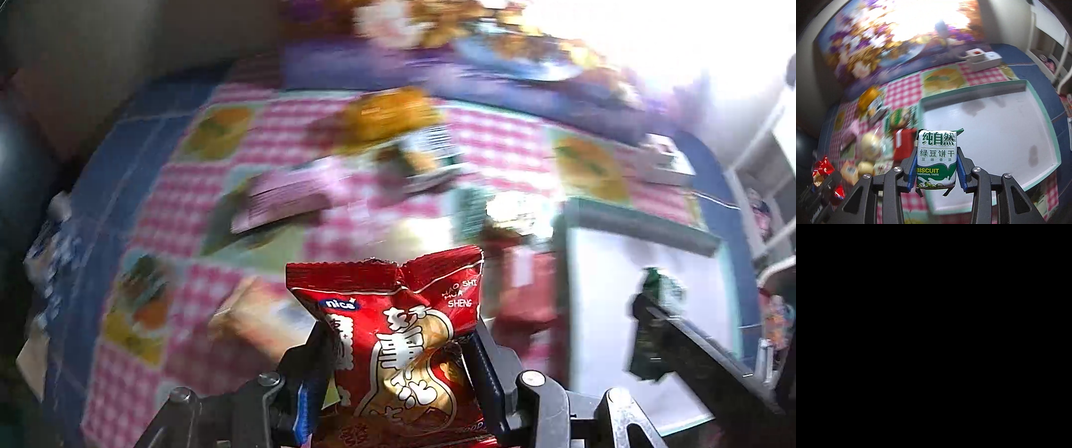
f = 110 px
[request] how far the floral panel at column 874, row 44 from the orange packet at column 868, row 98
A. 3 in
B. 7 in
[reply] B
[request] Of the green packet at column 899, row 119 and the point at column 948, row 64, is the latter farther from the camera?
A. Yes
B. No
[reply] A
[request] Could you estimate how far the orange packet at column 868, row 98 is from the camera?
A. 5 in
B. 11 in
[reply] B
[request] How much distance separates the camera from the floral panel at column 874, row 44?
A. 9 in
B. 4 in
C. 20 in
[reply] A
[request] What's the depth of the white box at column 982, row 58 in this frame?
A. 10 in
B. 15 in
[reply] A
